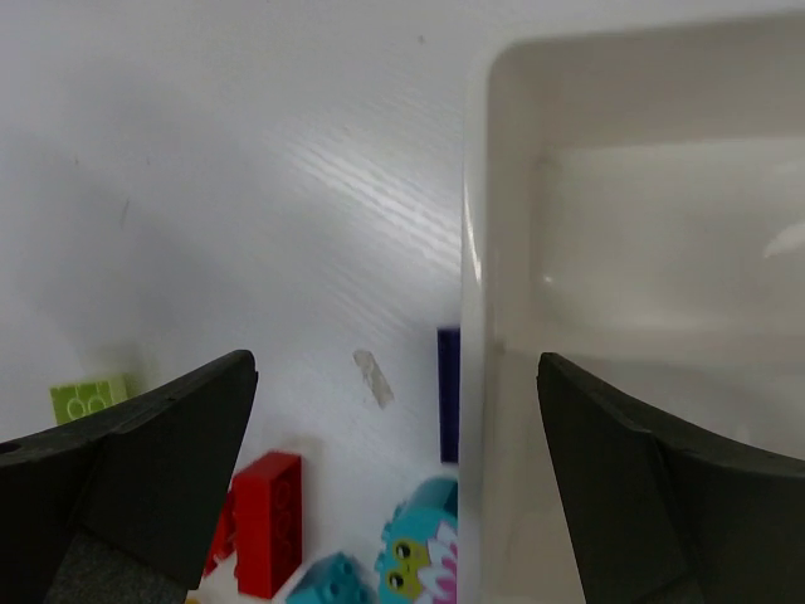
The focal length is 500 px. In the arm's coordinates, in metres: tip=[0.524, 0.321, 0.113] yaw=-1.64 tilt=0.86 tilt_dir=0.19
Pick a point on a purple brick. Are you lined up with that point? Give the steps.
Purple brick: at (448, 393)
Going straight down, the gripper lands at: (450, 333)
Offset right in the image ≈ -0.002 m
Offset up in the image ≈ -0.028 m
Image right, in the arm's axes = (cos(yaw), sin(yaw)) = (cos(-1.64), sin(-1.64)) = (-0.069, -0.998)
Image up, in the arm's axes = (-sin(yaw), cos(yaw)) = (0.998, -0.069)
Move = offset right * image right + offset up * image up = -0.002 * (-0.069, -0.998) + (-0.028) * (0.998, -0.069) = (-0.028, 0.004) m
New position = tip + move = (0.524, 0.321) + (-0.028, 0.004) = (0.496, 0.325) m
Distance to move = sqrt((-0.028)^2 + 0.004^2) = 0.028 m
Lined up (within 0.02 m)? 0.028 >= 0.02, so no
